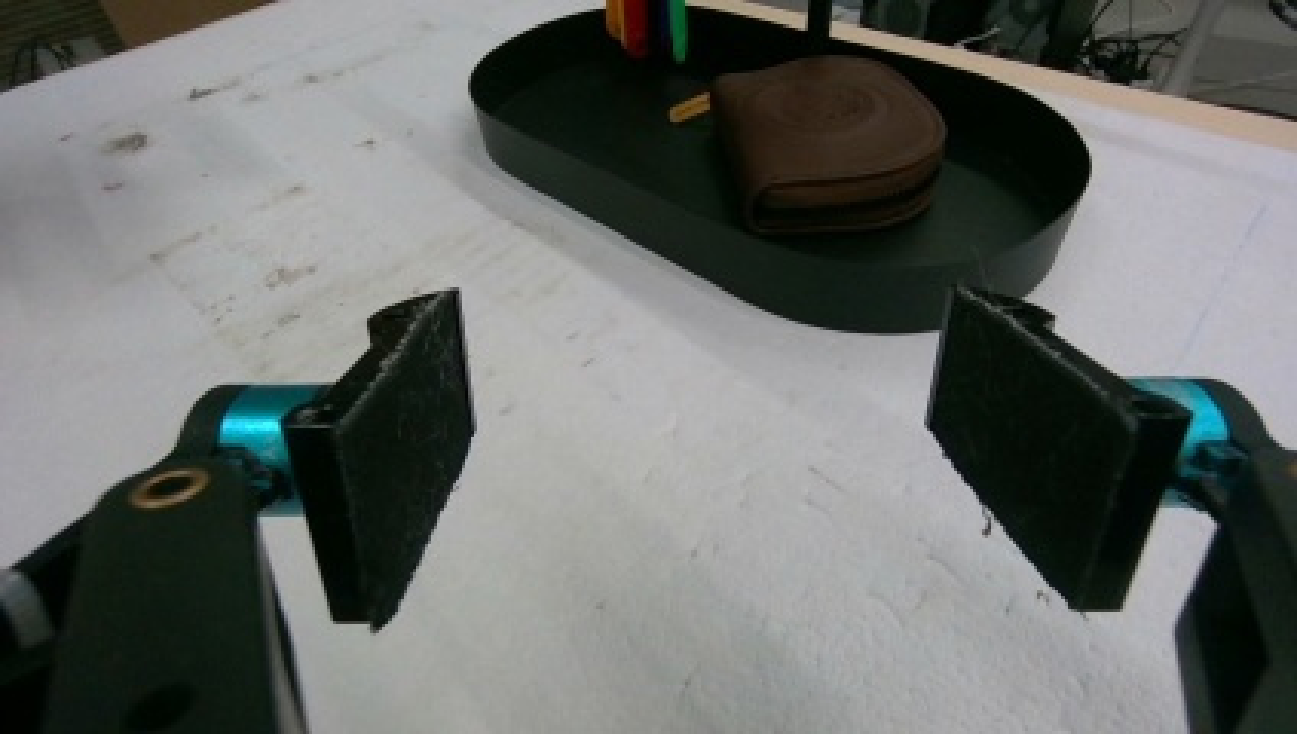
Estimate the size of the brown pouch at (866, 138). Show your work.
Actual size ~ 8.3 cm
Opposite edges: (732, 165), (942, 123)
Apparent size = sqrt((942 - 732)**2 + (165 - 123)**2) = 214 px
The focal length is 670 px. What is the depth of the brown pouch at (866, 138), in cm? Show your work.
Depth = focal length * actual size / apparent size = 670 * 8.3 / 214 = 26.0 cm
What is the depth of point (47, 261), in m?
0.309
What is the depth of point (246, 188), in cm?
34.1
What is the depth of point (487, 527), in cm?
18.8
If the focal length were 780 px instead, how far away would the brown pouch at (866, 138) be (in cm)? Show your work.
Depth = focal length * actual size / apparent size = 780 * 8.3 / 214 = 30.3 cm
